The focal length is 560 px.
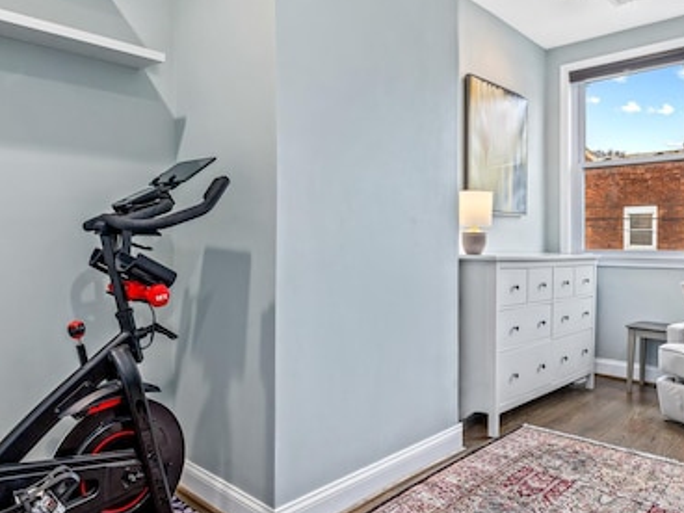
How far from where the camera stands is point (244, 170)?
1922mm

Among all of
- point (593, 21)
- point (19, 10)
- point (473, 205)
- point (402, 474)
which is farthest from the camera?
point (593, 21)

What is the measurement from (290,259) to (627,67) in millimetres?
3565

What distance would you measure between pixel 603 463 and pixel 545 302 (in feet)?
3.31

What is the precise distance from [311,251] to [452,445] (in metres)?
1.29

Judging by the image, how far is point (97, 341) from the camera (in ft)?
6.56

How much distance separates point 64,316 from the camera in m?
1.90

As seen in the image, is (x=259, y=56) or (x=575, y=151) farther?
(x=575, y=151)

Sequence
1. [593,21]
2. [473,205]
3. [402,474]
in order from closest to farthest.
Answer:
[402,474]
[473,205]
[593,21]

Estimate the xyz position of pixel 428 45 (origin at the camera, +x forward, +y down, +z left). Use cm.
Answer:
(251, -95, -38)

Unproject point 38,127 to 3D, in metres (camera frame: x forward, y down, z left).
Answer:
(1.81, -0.44, 1.05)

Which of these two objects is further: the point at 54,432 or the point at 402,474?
the point at 402,474

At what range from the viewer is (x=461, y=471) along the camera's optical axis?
2.46m

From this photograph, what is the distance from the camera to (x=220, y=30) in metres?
2.00

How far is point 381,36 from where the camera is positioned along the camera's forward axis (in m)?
2.25

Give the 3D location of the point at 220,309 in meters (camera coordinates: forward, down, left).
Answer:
(2.03, 0.19, 0.46)

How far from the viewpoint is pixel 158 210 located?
1654 mm

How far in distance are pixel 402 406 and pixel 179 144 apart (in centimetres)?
143

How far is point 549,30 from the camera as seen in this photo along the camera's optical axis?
4.19 m

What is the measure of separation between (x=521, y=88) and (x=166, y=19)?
2914 millimetres

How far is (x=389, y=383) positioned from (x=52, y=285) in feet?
4.42

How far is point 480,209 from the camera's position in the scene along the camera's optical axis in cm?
337

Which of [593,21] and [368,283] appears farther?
[593,21]
